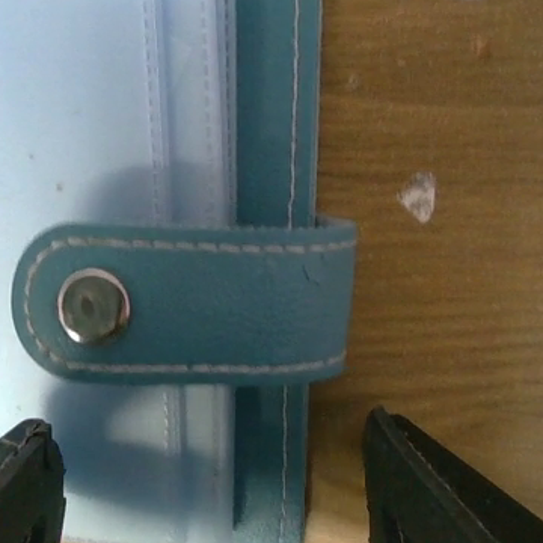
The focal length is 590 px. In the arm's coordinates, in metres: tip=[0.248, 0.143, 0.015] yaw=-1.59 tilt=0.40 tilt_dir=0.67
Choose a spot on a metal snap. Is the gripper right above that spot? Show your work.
Metal snap: at (92, 299)
Spot straight below the gripper: (213, 451)
Offset right in the image ≈ -0.011 m
Offset up in the image ≈ 0.029 m
Image right, in the arm's axes = (cos(yaw), sin(yaw)) = (cos(-1.59), sin(-1.59)) = (-0.019, -1.000)
Image up, in the arm's axes = (-sin(yaw), cos(yaw)) = (1.000, -0.019)
Move = offset right × image right + offset up × image up = -0.011 × (-0.019, -1.000) + 0.029 × (1.000, -0.019) = (0.029, 0.010) m
Goal = tip + move = (0.248, 0.143) + (0.029, 0.010) = (0.277, 0.153) m
Length of the move = √(0.029² + 0.010²) = 0.031 m
Lined up (within 0.02 m)? 0.031 ≥ 0.02, so no
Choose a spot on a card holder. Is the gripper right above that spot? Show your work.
Card holder: at (189, 73)
Spot straight below the gripper: (213, 451)
Offset right in the image ≈ -0.002 m
Offset up in the image ≈ 0.058 m
Image right, in the arm's axes = (cos(yaw), sin(yaw)) = (cos(-1.59), sin(-1.59)) = (-0.019, -1.000)
Image up, in the arm's axes = (-sin(yaw), cos(yaw)) = (1.000, -0.019)
Move = offset right × image right + offset up × image up = -0.002 × (-0.019, -1.000) + 0.058 × (1.000, -0.019) = (0.058, 0.001) m
Goal = tip + move = (0.248, 0.143) + (0.058, 0.001) = (0.306, 0.144) m
Length of the move = √(0.058² + 0.001²) = 0.058 m
Lined up (within 0.02 m)? 0.058 ≥ 0.02, so no
